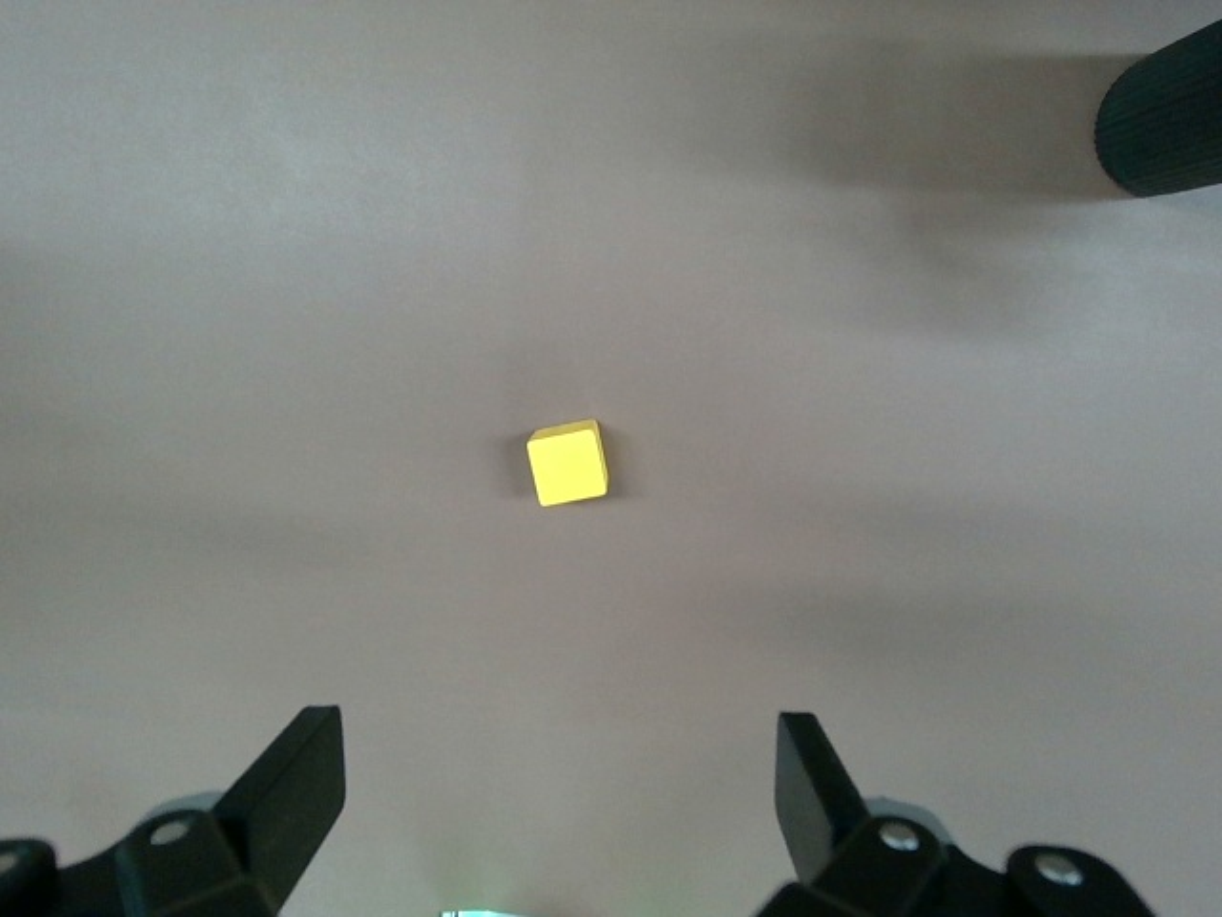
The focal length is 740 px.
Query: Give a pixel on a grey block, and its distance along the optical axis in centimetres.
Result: The camera can't see the grey block from here.
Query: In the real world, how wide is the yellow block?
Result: approx. 5.4 cm
